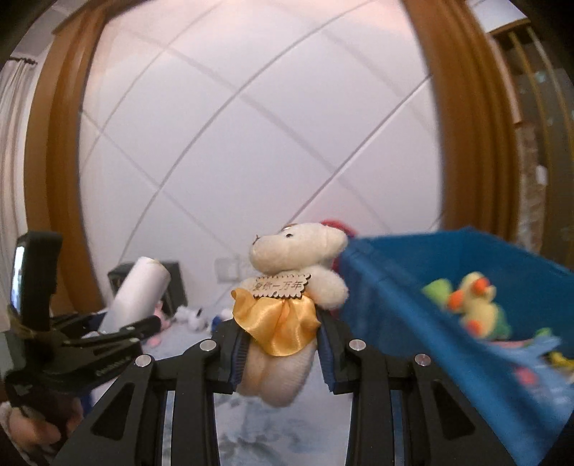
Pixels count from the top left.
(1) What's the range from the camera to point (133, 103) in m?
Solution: 0.560 meters
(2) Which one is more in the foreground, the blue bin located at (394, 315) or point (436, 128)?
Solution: The blue bin located at (394, 315)
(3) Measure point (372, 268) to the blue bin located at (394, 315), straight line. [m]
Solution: 0.100 meters
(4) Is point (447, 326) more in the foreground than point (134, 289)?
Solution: Yes
